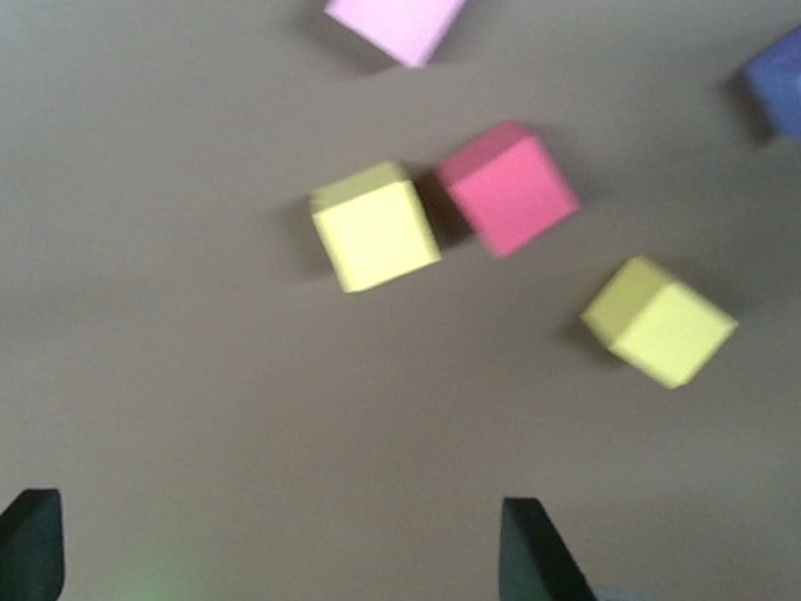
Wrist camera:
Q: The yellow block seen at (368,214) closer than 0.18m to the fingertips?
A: No.
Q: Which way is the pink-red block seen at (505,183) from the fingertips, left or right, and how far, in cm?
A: Right 12.3cm.
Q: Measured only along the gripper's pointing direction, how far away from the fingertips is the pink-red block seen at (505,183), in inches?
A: 12.8in.
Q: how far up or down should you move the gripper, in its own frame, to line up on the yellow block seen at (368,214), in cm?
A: Up 5.7cm.
